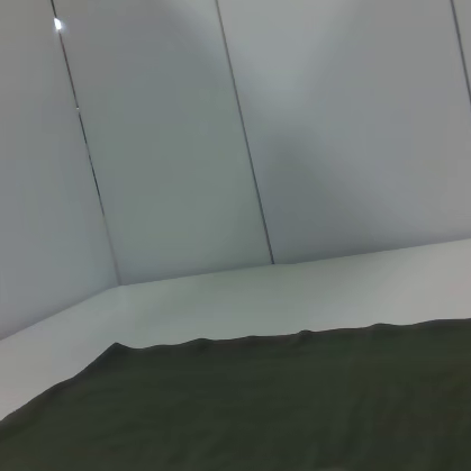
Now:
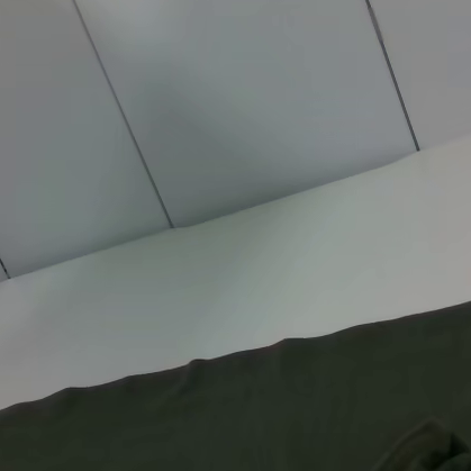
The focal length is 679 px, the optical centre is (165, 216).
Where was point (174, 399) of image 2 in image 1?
[289, 349]
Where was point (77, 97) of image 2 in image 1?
[215, 144]
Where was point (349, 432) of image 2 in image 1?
[424, 364]
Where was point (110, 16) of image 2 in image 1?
[258, 85]
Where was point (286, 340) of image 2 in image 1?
[378, 324]
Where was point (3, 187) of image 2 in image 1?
[136, 208]
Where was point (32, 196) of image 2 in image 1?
[158, 219]
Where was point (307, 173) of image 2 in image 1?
[399, 236]
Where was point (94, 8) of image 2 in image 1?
[247, 77]
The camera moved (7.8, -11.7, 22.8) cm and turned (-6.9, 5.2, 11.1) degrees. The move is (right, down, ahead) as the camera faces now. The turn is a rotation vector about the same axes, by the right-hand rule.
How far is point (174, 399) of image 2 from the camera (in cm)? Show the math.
In image 1: (289, 349)
Lens distortion: small
Corrected for the turn = (289, 349) rotated by (6.9, -5.2, -11.1) degrees = (240, 245)
Shift in y = 245 − 399 = -154 px
Pixels from centre = 245 − 216 = 29 px
Depth = (focal length × move down − pixels from centre × move ahead) ÷ shift = (679 × (-11.7) − 29 × 22.8) ÷ (-154) = (-7944.3 − 661.2) ÷ (-154) = -8605.5 ÷ (-154) = 55.9 cm
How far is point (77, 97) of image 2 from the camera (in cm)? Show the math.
In image 1: (215, 144)
Lens distortion: small
Corrected for the turn = (215, 144) rotated by (6.9, -5.2, -11.1) degrees = (131, 58)
Shift in x = 131 − 77 = 54 px
Pixels from centre = 131 − 165 = -34 px
Depth = (focal length × move right − pixels from centre × move ahead) ÷ shift = (679 × 7.8 − (-34) × 22.8) ÷ 54 = (5296.2 − (-775.2)) ÷ 54 = 6071.4 ÷ 54 = 112.4 cm
